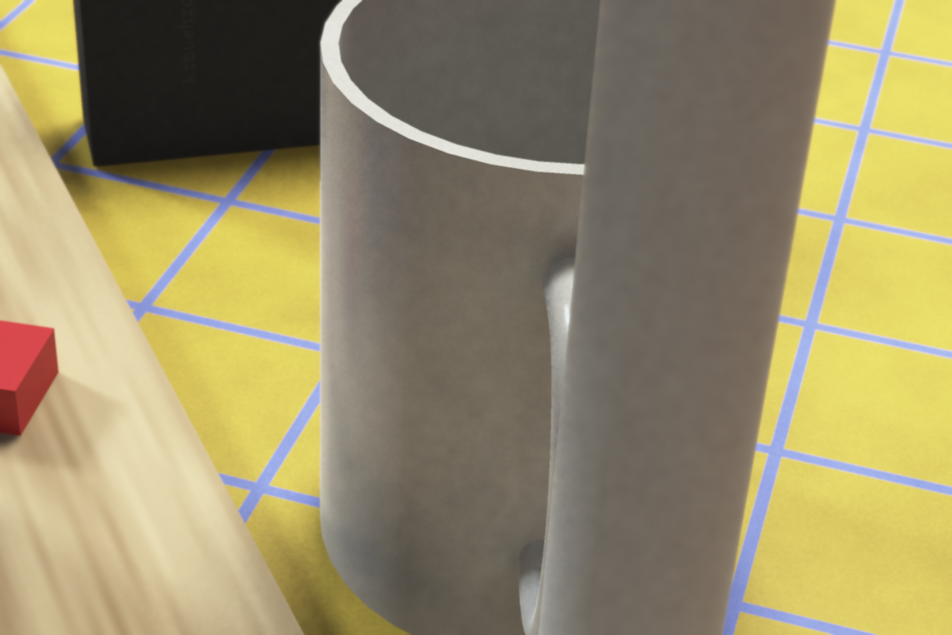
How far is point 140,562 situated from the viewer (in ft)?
1.115

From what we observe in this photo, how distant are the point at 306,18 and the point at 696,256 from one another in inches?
12.70

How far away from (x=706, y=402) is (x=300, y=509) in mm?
215

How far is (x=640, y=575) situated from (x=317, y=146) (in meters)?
0.323

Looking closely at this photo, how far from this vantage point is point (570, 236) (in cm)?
28.8

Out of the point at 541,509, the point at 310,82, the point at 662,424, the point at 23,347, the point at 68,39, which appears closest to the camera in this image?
the point at 662,424

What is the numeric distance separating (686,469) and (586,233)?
0.082ft

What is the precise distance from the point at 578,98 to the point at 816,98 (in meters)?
0.208

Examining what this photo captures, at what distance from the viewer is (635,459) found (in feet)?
0.570

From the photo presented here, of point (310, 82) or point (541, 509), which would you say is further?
point (310, 82)

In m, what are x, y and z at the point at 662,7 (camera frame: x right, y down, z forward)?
(0.015, -0.025, 0.148)

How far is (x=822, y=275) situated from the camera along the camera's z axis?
454mm

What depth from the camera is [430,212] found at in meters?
0.293

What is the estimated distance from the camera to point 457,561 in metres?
0.332

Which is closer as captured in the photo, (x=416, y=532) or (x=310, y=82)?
(x=416, y=532)

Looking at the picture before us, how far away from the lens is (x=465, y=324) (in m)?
0.302

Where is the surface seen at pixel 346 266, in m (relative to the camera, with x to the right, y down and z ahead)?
(-0.022, -0.009, 0.316)

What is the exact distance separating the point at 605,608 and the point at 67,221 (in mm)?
272

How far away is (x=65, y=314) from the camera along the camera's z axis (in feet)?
1.315

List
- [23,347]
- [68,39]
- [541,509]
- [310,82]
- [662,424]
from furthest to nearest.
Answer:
[68,39]
[310,82]
[23,347]
[541,509]
[662,424]

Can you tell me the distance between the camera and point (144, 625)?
1.072 ft

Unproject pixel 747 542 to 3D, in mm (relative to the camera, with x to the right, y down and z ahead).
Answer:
(55, 45, 373)

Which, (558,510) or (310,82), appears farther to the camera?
(310,82)
